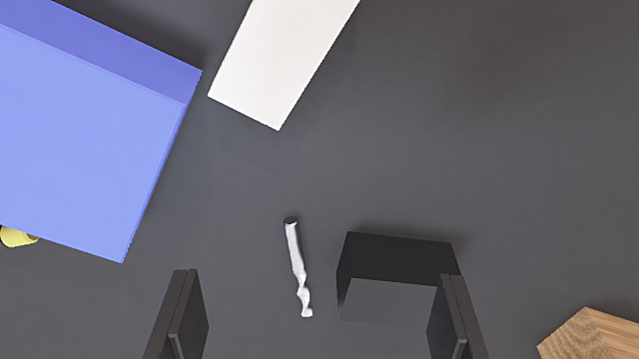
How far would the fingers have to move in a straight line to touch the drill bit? Approximately 9.2 cm
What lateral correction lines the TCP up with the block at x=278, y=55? Left by 1.3 cm
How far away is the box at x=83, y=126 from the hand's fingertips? Approximately 9.1 cm
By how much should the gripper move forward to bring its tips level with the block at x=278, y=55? Approximately 6.1 cm
